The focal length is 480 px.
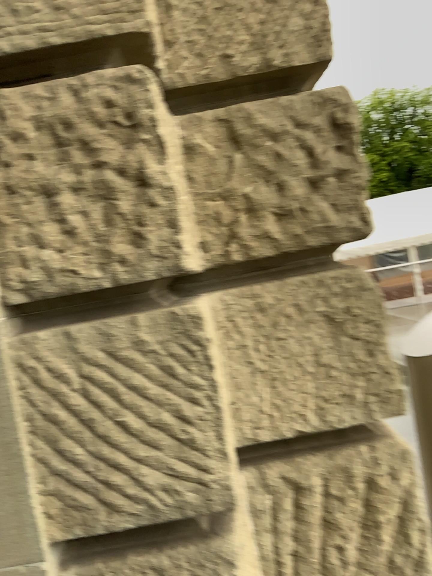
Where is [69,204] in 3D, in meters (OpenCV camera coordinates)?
(-0.30, -0.17, 0.99)

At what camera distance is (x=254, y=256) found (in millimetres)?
1351

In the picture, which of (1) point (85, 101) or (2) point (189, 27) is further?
(2) point (189, 27)

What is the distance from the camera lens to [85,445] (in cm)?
101

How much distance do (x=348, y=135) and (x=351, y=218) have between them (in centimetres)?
23

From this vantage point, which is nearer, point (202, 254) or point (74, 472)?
point (74, 472)

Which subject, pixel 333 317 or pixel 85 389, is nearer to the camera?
pixel 85 389

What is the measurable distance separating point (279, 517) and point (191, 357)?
2.18ft

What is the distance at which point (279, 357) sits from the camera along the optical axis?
1371mm

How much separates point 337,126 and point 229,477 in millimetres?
954

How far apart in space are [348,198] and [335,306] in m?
0.30

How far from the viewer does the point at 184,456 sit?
1.01m

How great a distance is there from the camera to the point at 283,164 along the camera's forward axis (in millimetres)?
1339

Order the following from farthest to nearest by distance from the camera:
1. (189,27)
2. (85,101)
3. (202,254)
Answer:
1. (189,27)
2. (202,254)
3. (85,101)

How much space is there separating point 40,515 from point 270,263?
88cm

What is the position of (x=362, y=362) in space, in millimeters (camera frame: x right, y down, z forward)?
(412, 215, 1365)

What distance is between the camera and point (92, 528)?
1.02 metres

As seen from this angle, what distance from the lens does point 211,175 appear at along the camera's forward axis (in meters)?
1.35

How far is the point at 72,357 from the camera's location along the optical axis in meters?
1.00

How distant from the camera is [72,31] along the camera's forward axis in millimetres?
999

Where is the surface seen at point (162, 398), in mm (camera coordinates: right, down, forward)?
(-114, 234, 1005)

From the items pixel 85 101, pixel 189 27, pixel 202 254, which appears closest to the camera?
pixel 85 101

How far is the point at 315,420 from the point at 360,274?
17.2 inches
